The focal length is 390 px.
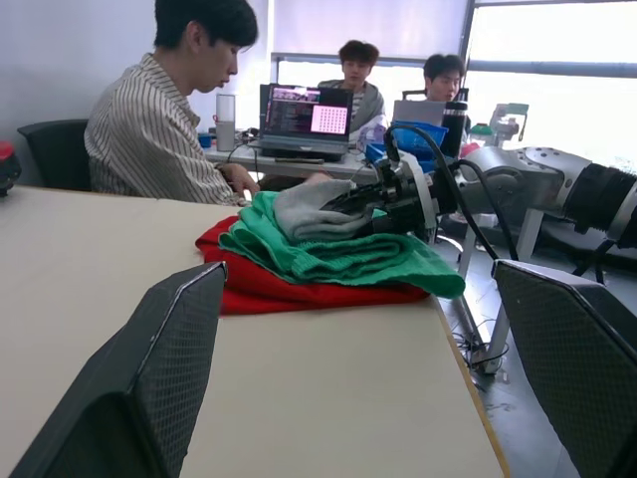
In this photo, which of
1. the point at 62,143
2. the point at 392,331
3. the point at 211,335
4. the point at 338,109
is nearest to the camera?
the point at 211,335

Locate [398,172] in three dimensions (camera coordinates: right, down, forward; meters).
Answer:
(0.083, -0.068, 0.406)

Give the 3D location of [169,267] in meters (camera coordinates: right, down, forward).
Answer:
(-0.157, 0.030, 0.412)

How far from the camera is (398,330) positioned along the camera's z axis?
340mm

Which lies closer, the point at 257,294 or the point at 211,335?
the point at 211,335

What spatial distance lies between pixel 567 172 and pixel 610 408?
368 mm

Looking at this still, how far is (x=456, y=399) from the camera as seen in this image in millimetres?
271

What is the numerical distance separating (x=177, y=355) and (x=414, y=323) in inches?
12.14

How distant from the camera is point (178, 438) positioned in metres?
0.068

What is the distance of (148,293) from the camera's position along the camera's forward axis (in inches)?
3.03

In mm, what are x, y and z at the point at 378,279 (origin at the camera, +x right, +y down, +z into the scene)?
(57, 39, 376)

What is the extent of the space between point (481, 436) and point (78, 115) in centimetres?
97.1

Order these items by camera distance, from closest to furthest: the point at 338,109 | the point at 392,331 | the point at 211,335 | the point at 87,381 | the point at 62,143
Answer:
the point at 87,381
the point at 211,335
the point at 392,331
the point at 62,143
the point at 338,109

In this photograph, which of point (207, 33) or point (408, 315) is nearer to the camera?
point (408, 315)

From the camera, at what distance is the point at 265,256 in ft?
1.360

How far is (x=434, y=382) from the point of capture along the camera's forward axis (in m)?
0.285

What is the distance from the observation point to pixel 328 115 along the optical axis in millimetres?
1361

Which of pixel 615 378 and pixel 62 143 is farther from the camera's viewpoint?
pixel 62 143

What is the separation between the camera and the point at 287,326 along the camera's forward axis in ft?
1.081

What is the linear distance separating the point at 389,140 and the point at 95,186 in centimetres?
65.8

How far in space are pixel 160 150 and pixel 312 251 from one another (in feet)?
1.638

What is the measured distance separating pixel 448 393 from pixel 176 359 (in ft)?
0.830

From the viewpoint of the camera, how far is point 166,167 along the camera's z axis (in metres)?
0.781
